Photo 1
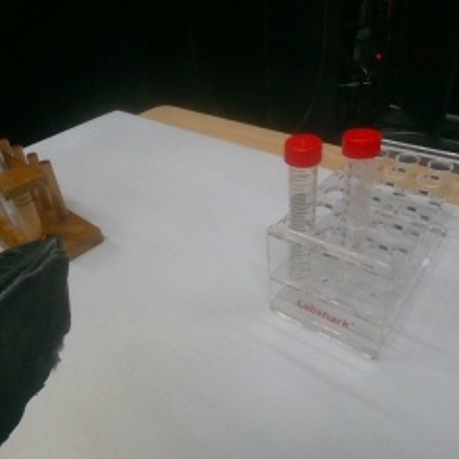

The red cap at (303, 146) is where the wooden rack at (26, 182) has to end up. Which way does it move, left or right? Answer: Right
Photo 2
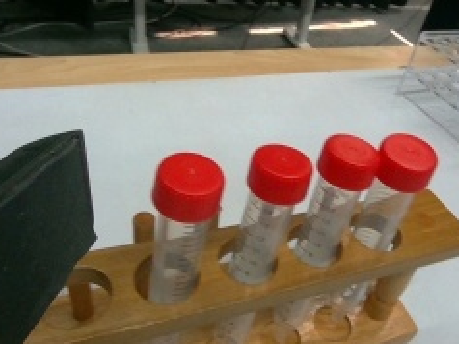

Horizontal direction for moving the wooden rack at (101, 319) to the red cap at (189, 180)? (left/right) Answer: Right
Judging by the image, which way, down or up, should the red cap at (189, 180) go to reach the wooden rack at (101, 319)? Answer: Down
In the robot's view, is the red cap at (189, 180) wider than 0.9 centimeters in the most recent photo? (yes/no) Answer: Yes
